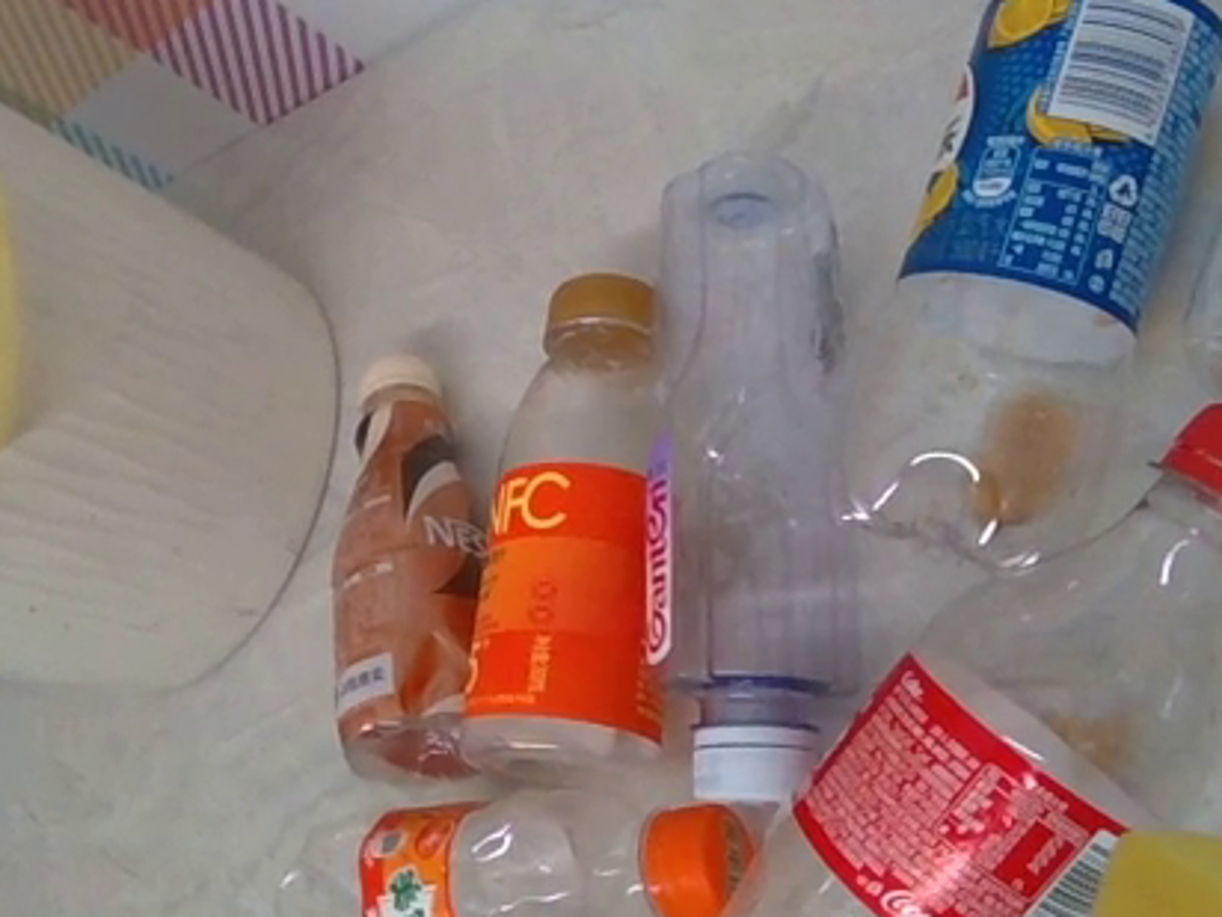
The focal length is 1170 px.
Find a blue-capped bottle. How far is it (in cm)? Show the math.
Pixel: (989, 396)
Edges: (955, 101), (1187, 174)
Apparent size = sqrt((1187 - 955)**2 + (174 - 101)**2) = 243 px
Actual size ~ 5.5 cm
Distance from the camera = focal length * actual size / apparent size = 1170 * 5.5 / 243 = 26.5 cm
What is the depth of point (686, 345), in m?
0.329
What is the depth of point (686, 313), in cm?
33.3
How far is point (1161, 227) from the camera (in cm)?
26.8
